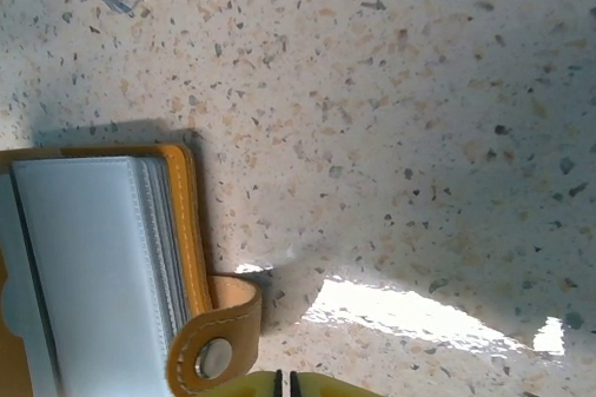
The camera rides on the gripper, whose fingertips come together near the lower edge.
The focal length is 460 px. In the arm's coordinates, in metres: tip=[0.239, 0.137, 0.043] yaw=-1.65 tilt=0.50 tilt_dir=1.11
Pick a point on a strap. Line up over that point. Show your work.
Strap: at (210, 342)
Going straight down, the gripper lands at: (347, 317)
Error right in the image ≈ -0.022 m
Error up in the image ≈ 0.003 m
Image right, in the arm's axes = (cos(yaw), sin(yaw)) = (cos(-1.65), sin(-1.65)) = (-0.079, -0.997)
Image up, in the arm's axes = (-sin(yaw), cos(yaw)) = (0.997, -0.079)
Move = error right × image right + error up × image up = -0.022 × (-0.079, -0.997) + 0.003 × (0.997, -0.079) = (0.005, 0.022) m
Target = tip + move = (0.239, 0.137) + (0.005, 0.022) = (0.244, 0.159) m
Length of the move = √(0.005² + 0.022²) = 0.023 m
Lined up before the move (within 0.02 m)? 0.023 ≥ 0.02, so no
